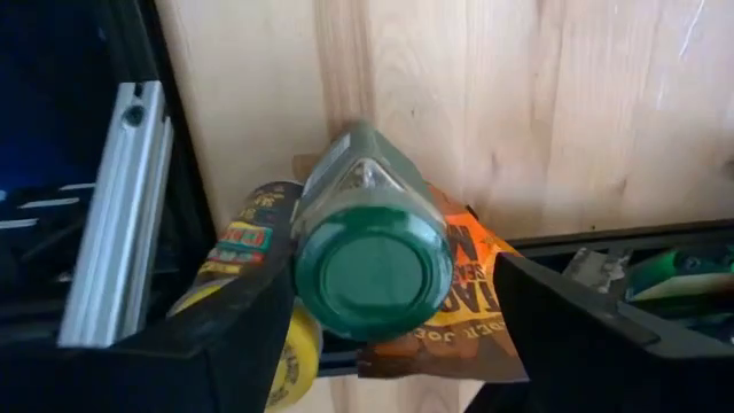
**Question:** To get the tool pointing straight at the green-lidded jar at pixel <373, 262>, which way do I go and by how much? Measure in cm. Round it.
**Answer:** 1 cm to the left and 1 cm up should do it.

